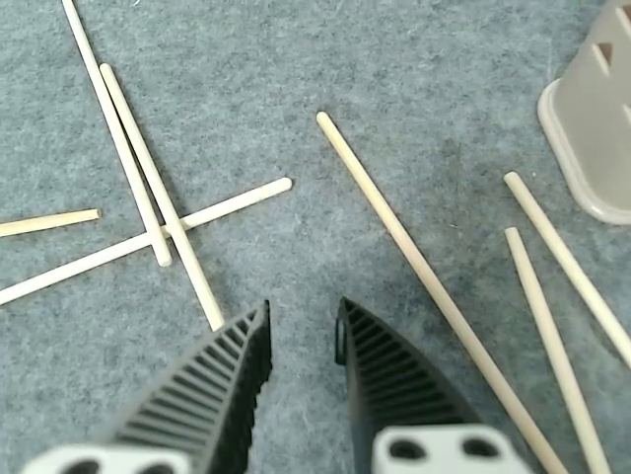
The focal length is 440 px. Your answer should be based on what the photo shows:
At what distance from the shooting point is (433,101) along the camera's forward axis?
0.201 m

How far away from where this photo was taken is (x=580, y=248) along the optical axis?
6.76 inches

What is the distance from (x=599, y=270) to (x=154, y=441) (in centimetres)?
16.4

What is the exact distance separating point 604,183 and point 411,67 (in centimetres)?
9.6

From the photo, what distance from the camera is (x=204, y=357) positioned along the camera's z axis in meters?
0.103

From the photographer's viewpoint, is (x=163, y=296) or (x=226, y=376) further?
(x=163, y=296)

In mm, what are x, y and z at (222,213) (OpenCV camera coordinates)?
(-40, -11, 192)

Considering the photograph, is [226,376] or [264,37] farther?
[264,37]

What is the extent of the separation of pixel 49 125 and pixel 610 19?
240mm

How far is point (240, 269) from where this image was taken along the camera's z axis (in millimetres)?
183

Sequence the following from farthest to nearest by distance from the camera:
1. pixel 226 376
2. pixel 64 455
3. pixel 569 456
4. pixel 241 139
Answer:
pixel 241 139
pixel 569 456
pixel 226 376
pixel 64 455

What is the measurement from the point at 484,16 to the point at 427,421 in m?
0.200

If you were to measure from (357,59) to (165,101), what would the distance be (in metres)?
0.095

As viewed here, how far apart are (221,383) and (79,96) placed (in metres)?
0.190

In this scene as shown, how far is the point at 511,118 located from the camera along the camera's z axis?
0.634 ft

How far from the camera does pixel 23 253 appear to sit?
0.645 ft

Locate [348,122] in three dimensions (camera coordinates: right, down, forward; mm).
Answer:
(16, -52, 202)

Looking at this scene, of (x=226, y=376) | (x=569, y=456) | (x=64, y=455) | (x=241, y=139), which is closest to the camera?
(x=64, y=455)

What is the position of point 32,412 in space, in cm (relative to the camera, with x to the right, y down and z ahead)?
(-11.0, 6.8, 17.3)

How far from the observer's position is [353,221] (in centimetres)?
18.5

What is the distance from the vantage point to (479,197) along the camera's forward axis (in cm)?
18.3

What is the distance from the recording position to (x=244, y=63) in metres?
0.220

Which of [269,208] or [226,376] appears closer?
[226,376]
